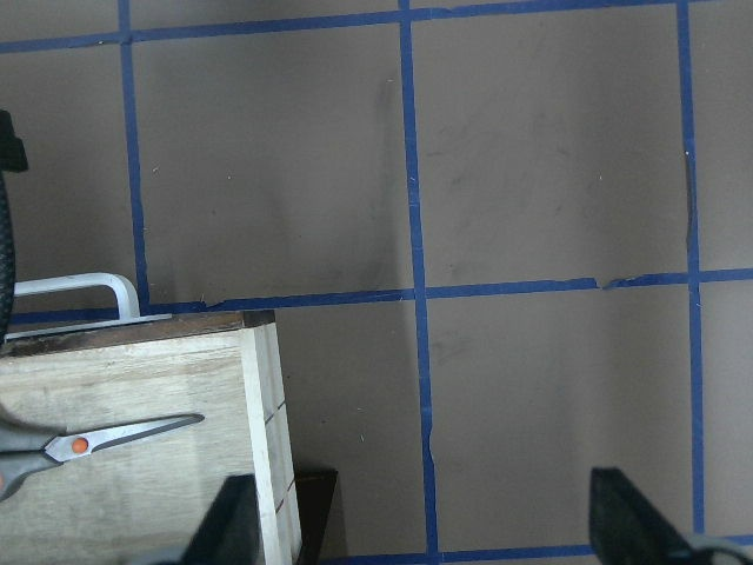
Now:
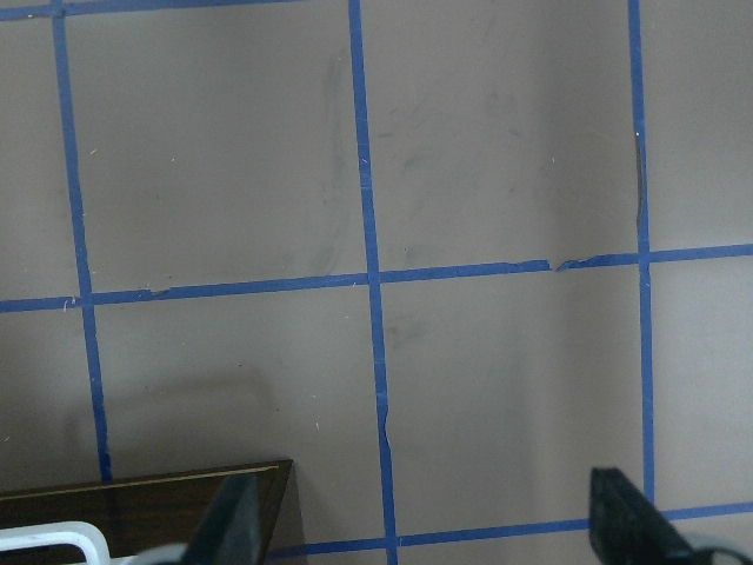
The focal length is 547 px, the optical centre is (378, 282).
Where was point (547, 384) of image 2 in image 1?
[594, 403]
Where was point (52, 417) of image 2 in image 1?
hidden
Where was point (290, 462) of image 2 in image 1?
[335, 473]
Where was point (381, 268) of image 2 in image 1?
[428, 284]
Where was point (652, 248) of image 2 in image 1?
[702, 268]
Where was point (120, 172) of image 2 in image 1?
[180, 189]
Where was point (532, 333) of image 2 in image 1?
[578, 351]
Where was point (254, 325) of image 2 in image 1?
[303, 338]
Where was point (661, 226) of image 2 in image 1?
[712, 245]
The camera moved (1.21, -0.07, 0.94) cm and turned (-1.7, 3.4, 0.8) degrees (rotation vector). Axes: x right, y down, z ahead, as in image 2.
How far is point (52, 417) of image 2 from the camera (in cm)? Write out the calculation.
Same point in image 1: hidden, so can't triangulate
Depth ≈ 47.6 cm
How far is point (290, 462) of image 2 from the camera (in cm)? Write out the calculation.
Same point in image 1: (335, 473)
Lens distortion: small
Without the rotation = (335, 473) rotated by (1.7, -3.4, -0.8) degrees = (305, 457)
Disparity in x = 305 - 290 = 15 px
Pixels from centre = 305 - 378 = -73 px
Depth = (focal length · move right - pixels from centre · move ahead) / disparity = (547 · 1.21 - (-73) · 0.94) / 15 = (661.87 - (-68.62)) / 15 = 730.49 / 15 = 48.7 cm
